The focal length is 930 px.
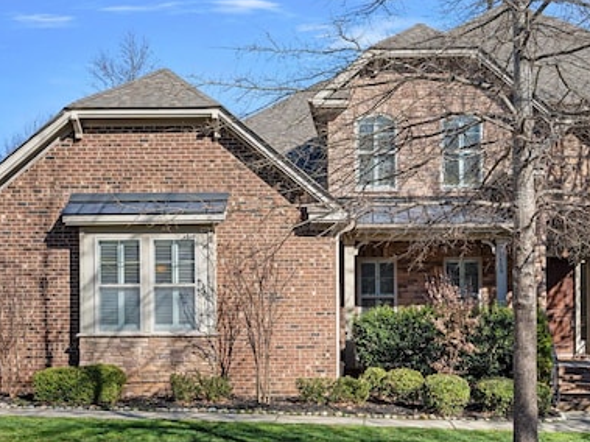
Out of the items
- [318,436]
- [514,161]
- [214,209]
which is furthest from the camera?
[214,209]

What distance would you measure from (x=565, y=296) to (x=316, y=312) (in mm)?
7065

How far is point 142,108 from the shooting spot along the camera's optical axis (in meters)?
17.1

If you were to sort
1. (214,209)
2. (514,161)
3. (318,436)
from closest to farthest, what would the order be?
(514,161)
(318,436)
(214,209)

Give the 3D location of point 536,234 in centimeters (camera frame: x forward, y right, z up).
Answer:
(943, 248, -13)

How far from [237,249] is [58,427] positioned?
4905mm

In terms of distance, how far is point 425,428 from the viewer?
13.7 m

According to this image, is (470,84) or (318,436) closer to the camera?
(470,84)

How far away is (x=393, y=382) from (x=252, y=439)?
4.13 meters

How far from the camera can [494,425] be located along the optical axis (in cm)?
1433

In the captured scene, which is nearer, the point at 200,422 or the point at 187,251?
the point at 200,422

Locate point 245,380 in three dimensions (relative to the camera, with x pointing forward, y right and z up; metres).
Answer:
(16.94, -0.90, -2.90)

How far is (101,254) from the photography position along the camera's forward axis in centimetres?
1711

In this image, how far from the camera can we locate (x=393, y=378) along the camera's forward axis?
15998 mm

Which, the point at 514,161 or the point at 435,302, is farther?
the point at 435,302

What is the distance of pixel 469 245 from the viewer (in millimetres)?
18860

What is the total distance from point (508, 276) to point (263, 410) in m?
6.39

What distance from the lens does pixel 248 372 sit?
1696cm

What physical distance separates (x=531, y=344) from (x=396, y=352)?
8380mm

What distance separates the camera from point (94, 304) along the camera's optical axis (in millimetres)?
16957

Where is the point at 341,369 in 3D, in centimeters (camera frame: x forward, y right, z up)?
(1803, 91, -289)

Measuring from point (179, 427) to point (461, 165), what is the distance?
20.4 feet

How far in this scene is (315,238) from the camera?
56.0 feet
